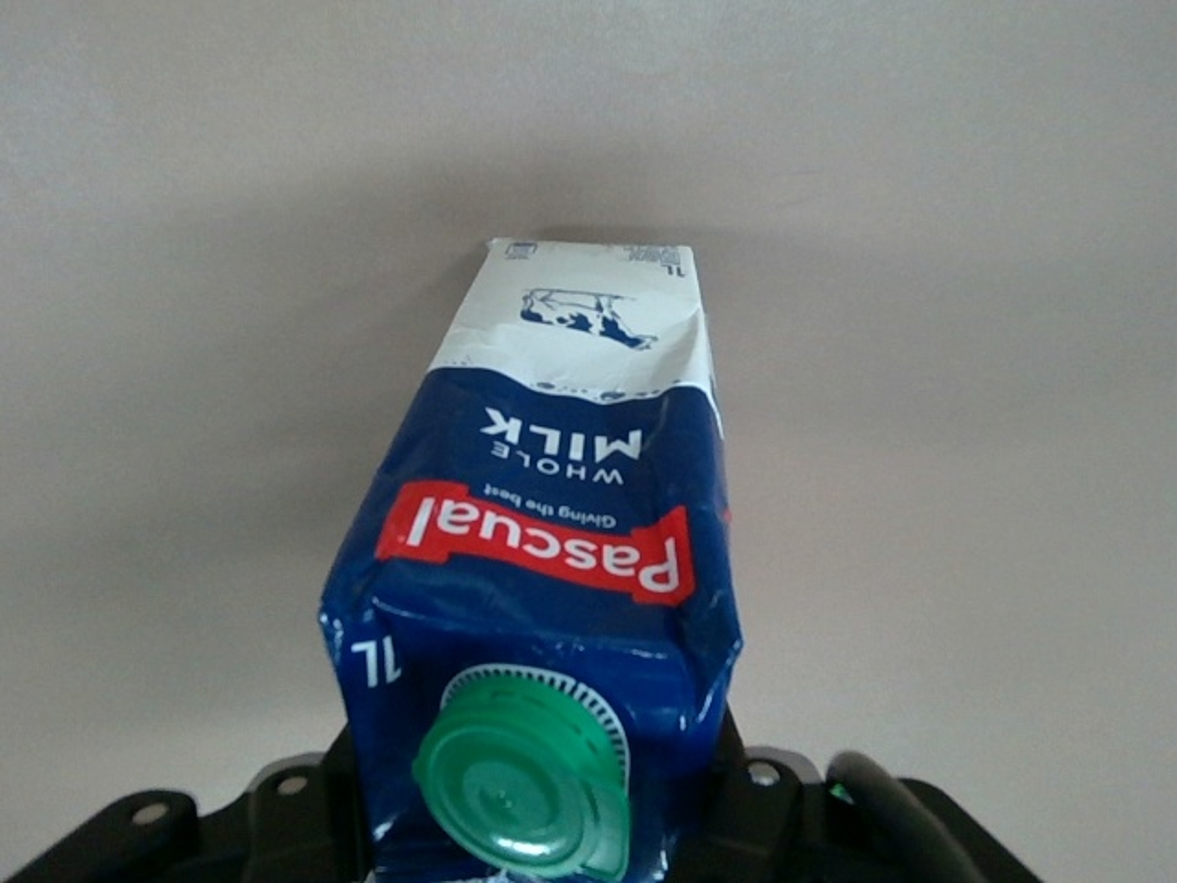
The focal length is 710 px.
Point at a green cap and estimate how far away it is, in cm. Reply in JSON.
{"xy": [517, 771], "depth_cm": 9.5}
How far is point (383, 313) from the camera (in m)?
0.296
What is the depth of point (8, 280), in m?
0.287
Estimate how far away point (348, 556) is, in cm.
10.5
